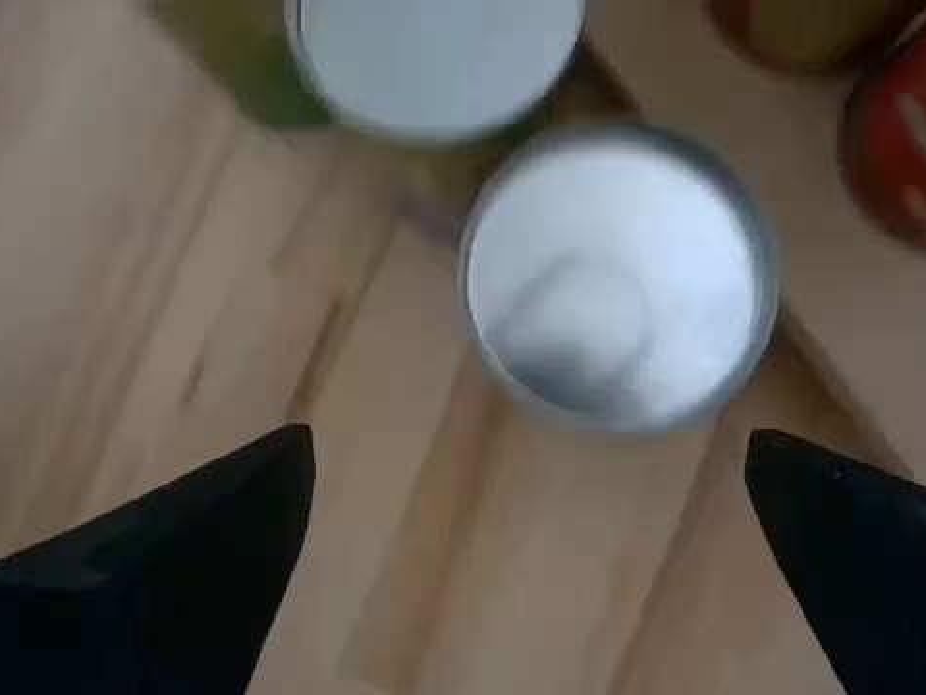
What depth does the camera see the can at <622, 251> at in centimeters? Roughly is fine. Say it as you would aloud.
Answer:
thirteen centimetres
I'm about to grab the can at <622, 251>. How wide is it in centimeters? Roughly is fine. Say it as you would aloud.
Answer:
seven centimetres
